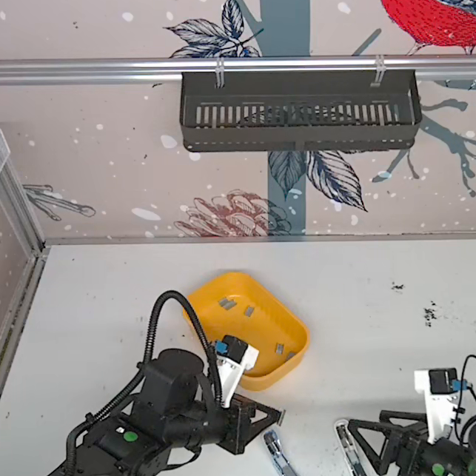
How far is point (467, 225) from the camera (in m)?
1.25
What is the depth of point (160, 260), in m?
1.23
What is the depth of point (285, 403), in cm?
98.1
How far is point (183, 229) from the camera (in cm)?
126.4
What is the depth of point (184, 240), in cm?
127.7
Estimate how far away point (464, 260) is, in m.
1.21
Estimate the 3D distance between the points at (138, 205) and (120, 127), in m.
0.20
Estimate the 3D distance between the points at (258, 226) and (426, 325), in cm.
44.1
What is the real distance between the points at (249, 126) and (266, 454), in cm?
62.1
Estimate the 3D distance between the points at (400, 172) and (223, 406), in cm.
69.2
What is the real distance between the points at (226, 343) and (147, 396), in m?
0.14
